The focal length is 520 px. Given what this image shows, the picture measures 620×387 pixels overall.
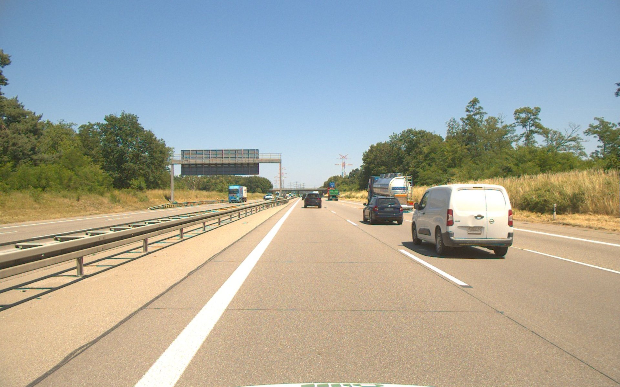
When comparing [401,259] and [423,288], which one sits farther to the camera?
[401,259]

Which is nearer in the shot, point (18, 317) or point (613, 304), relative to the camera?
point (18, 317)

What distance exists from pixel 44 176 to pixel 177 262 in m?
53.8

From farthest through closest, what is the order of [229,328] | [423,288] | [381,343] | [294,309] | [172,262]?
[172,262], [423,288], [294,309], [229,328], [381,343]

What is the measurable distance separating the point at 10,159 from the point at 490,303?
62.0 meters

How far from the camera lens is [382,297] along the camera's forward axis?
7932 mm

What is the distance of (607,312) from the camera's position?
701 cm

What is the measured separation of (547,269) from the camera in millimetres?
11124

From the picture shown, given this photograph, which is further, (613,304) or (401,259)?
(401,259)

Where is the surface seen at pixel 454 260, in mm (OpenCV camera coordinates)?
(3339, 1614, 12528)

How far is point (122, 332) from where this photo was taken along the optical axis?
19.0 ft

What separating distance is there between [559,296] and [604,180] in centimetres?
2636

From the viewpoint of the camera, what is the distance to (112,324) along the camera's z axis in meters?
6.13

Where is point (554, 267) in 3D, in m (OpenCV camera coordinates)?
(5.25, 1.61, 11.41)

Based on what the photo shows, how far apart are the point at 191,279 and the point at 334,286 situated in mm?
2706

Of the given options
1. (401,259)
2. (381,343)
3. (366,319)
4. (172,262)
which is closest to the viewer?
(381,343)

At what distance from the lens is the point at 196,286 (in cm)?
873

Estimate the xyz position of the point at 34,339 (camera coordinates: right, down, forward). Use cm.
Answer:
(-299, 151, 554)

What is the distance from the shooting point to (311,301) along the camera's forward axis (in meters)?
7.55

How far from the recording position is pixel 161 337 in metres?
5.62

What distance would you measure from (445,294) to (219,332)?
3.86 m

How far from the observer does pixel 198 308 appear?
7.07 metres

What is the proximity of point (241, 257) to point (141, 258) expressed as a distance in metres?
2.35
